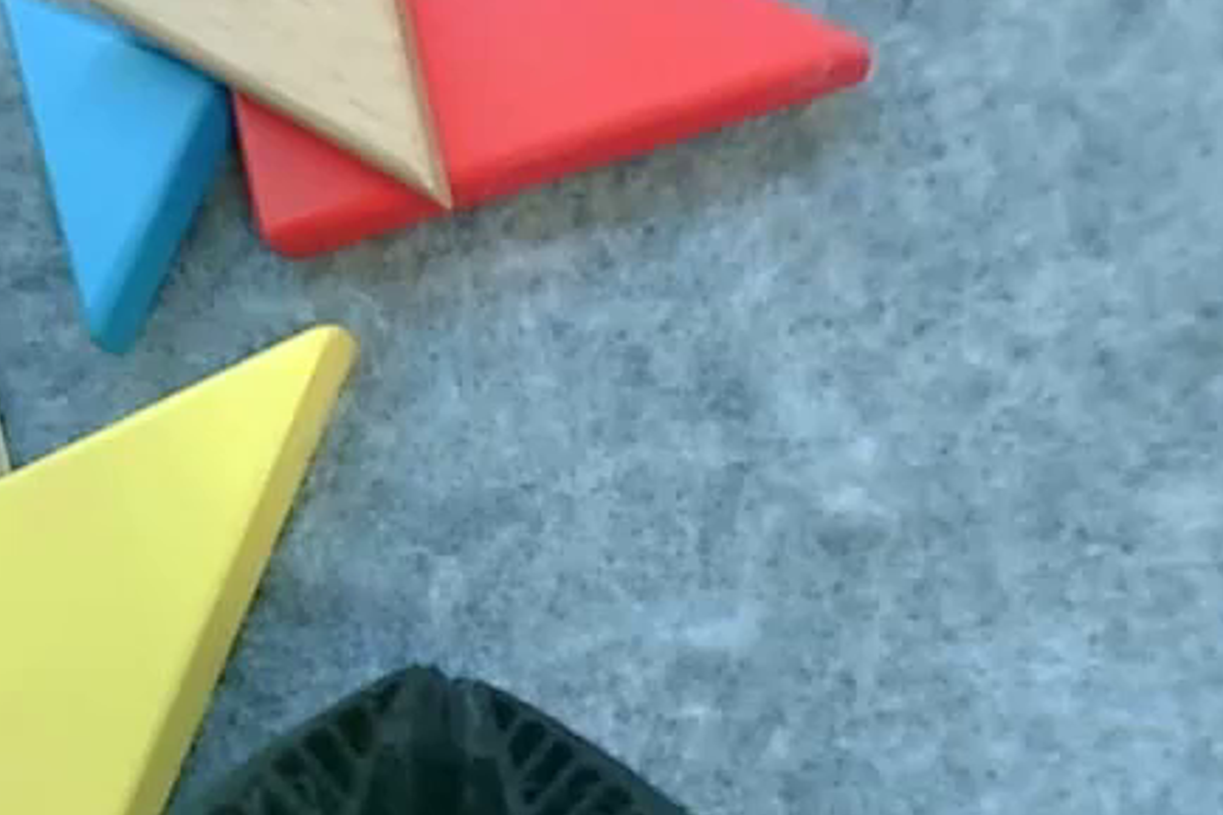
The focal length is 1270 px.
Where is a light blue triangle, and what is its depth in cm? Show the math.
Position in the image: (116, 139)
Opposite edges: (46, 175), (229, 127)
Span in the image = √((229 - 46)² + (175 - 127)²) = 189 px
Real span ≈ 2.2 cm
Depth = focal length · real span / span in the image = 1270 · 2.2 / 189 = 14.8 cm
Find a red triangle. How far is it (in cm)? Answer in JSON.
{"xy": [556, 32], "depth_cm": 14.0}
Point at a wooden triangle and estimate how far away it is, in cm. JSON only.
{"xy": [300, 32], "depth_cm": 14.1}
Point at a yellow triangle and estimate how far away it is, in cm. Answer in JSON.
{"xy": [60, 635], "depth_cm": 14.2}
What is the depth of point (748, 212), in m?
0.142
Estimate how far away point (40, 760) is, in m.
0.140
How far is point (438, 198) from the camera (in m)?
0.140
